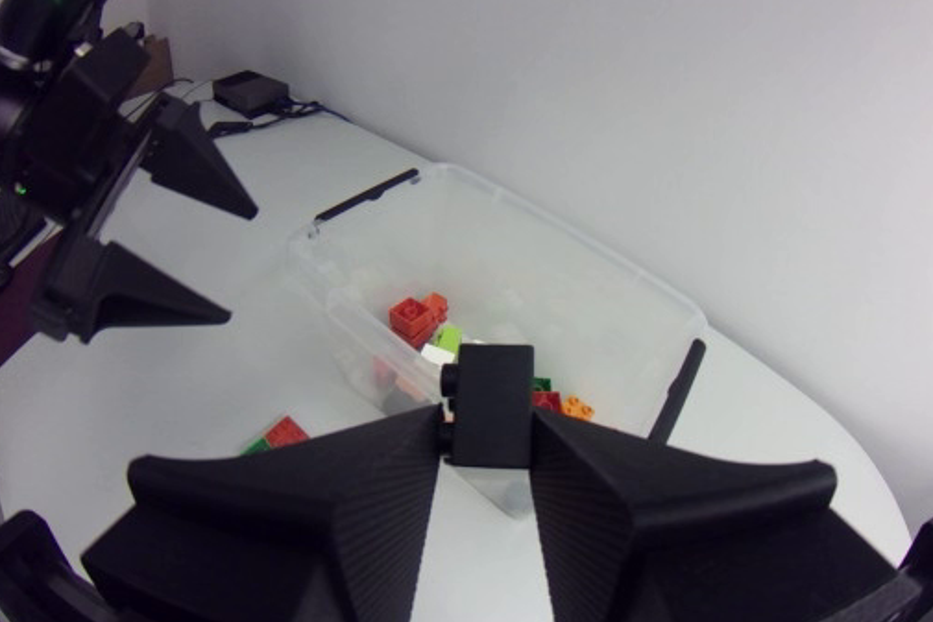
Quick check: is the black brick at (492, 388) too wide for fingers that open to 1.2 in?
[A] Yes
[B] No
B
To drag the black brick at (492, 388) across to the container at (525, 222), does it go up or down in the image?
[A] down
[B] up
B
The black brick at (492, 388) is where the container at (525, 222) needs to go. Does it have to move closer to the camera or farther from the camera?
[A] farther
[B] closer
B
